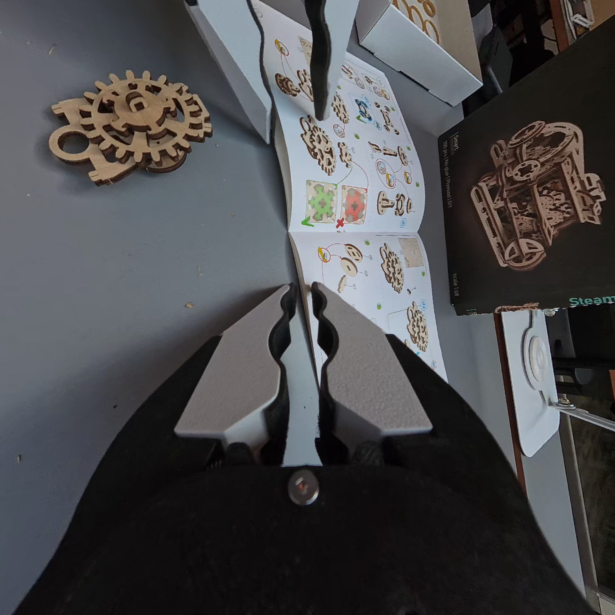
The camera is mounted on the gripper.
What's the distance to the surface at (221, 184) from the camera position?
About 139 millimeters from the camera.
Tell me how far into the scene the surface at (479, 190) sits, measured from the camera.
Roughly 243 millimeters.
What depth does the camera see the surface at (186, 207) at?
127 millimeters, roughly.
How far into the scene is the surface at (609, 462), counting from the camera?
The depth is 3229 millimeters.
For this image, is the surface at (584, 54) less than 100 millimeters away from the camera? Reply YES or NO.
NO.
